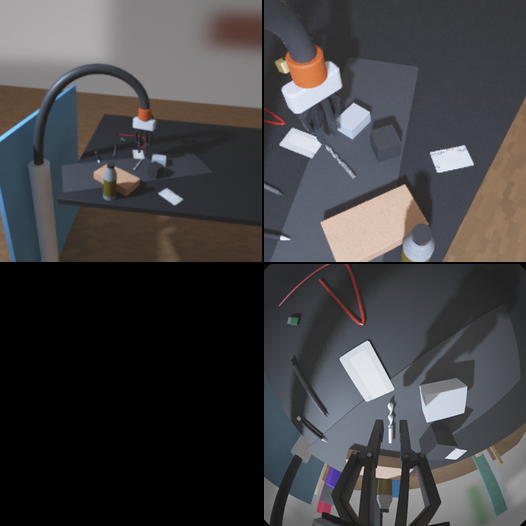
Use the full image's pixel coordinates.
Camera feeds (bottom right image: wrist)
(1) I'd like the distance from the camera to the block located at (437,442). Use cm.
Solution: 17.3 cm
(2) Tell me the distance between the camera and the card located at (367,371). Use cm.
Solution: 16.4 cm
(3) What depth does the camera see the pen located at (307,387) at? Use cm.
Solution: 17.0 cm
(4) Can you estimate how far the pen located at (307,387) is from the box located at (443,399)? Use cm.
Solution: 23.8 cm
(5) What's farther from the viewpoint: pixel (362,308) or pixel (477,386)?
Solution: Pixel (477,386)
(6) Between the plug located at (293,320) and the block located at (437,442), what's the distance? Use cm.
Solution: 33.4 cm
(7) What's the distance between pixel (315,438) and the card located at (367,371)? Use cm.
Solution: 26.5 cm
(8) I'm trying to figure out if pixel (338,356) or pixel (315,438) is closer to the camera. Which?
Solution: Pixel (338,356)
